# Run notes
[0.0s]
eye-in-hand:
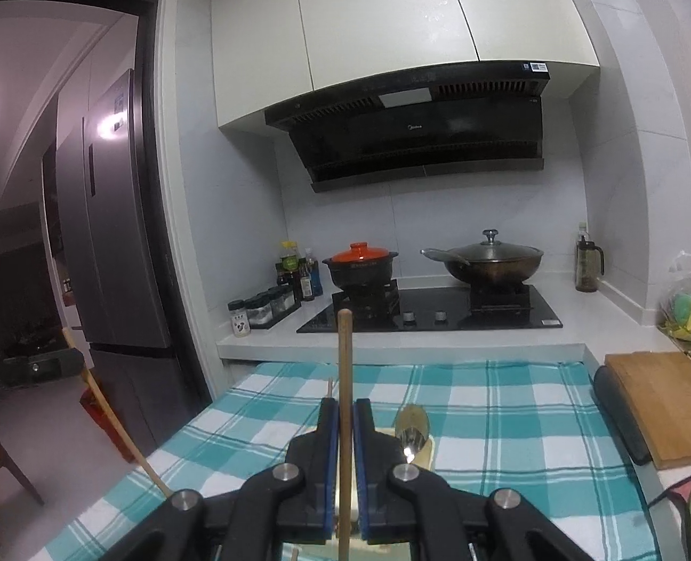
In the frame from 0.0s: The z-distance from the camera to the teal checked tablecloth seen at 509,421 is 487 mm.
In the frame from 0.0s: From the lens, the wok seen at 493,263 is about 811 mm away.
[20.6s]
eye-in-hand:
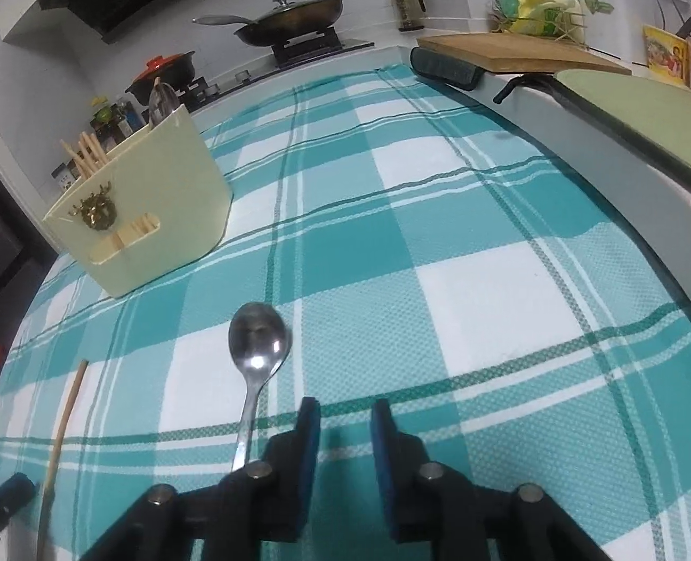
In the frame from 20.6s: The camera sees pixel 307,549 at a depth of 105 mm.
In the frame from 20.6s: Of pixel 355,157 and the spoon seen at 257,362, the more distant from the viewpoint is pixel 355,157.
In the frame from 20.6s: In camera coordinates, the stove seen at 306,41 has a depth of 739 mm.
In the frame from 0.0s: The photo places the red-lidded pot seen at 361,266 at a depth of 1009 mm.
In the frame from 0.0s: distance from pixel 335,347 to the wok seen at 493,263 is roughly 474 mm
